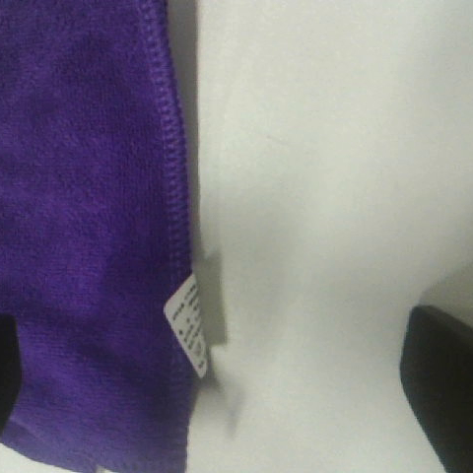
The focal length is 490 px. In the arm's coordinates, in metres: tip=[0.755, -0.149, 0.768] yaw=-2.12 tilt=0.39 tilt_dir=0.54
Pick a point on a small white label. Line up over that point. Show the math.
Small white label: pixel (191, 334)
Going straight down, the gripper lands at: (222, 331)
Offset right in the image ≈ -0.007 m
Offset up in the image ≈ 0.002 m
Image right, in the arm's axes = (cos(yaw), sin(yaw)) = (cos(-2.12), sin(-2.12)) = (-0.522, -0.853)
Image up, in the arm's axes = (-sin(yaw), cos(yaw)) = (0.853, -0.522)
Move = offset right × image right + offset up × image up = -0.007 × (-0.522, -0.853) + 0.002 × (0.853, -0.522) = (0.005, 0.005) m
Target = tip + move = (0.755, -0.149) + (0.005, 0.005) = (0.760, -0.144) m
Distance to move = √(0.005² + 0.005²) = 0.007 m
Already lined up (within 0.02 m)? 0.007 < 0.02, so yes
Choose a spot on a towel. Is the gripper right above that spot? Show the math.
Towel: pixel (32, 226)
Going straight down, the gripper lands at: (222, 331)
Offset right in the image ≈ -0.056 m
Offset up in the image ≈ 0.024 m
Image right, in the arm's axes = (cos(yaw), sin(yaw)) = (cos(-2.12), sin(-2.12)) = (-0.522, -0.853)
Image up, in the arm's axes = (-sin(yaw), cos(yaw)) = (0.853, -0.522)
Move = offset right × image right + offset up × image up = -0.056 × (-0.522, -0.853) + 0.024 × (0.853, -0.522) = (0.050, 0.035) m
Target = tip + move = (0.755, -0.149) + (0.050, 0.035) = (0.805, -0.114) m
Distance to move = √(0.050² + 0.035²) = 0.061 m
Lined up (within 0.02 m)? 0.061 ≥ 0.02, so no
